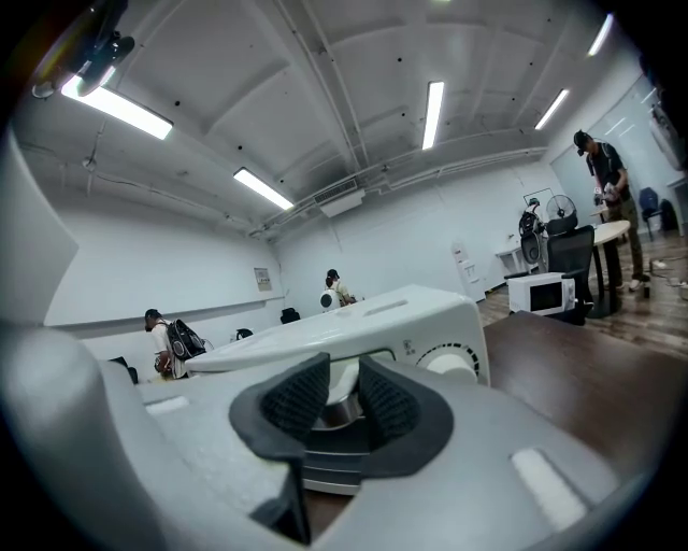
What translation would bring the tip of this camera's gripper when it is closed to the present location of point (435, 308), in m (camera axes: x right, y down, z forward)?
(0.073, -0.029, 0.003)

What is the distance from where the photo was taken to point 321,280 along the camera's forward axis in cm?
382.8

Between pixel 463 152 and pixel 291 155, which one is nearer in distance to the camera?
pixel 291 155

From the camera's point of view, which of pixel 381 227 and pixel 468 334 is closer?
pixel 468 334

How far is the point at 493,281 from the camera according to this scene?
9.089 ft

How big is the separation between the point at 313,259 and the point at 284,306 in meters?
1.386

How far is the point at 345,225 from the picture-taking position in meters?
3.713

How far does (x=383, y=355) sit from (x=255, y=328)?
341.7cm

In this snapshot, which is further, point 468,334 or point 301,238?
point 301,238

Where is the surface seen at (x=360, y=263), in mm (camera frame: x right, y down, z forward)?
(335, -268, 3588)

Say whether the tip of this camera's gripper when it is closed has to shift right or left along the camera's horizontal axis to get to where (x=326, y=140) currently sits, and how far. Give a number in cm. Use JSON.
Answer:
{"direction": "left", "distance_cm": 31.1}

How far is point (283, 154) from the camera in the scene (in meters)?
2.210

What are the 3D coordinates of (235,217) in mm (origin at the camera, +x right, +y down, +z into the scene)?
(-2093, -1093, 2665)

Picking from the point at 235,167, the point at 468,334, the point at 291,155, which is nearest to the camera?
the point at 468,334

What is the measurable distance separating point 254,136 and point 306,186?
1556 mm

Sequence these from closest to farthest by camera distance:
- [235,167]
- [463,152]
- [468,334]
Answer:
[468,334] < [235,167] < [463,152]

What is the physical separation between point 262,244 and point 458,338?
4.407m

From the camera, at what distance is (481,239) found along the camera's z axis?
2865 millimetres

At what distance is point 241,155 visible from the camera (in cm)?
186.0

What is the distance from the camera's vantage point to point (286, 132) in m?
1.860

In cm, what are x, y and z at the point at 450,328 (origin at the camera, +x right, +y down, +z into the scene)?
(7.6, 3.9, 10.2)

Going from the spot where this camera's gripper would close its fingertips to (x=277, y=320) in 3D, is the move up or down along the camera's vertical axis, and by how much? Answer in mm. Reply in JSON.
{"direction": "down", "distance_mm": 992}

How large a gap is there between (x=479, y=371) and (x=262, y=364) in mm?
198

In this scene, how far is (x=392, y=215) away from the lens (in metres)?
3.418

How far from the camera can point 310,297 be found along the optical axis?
3892mm

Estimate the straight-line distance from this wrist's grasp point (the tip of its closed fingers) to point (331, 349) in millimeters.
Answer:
21

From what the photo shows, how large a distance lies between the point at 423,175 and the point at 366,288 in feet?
8.943
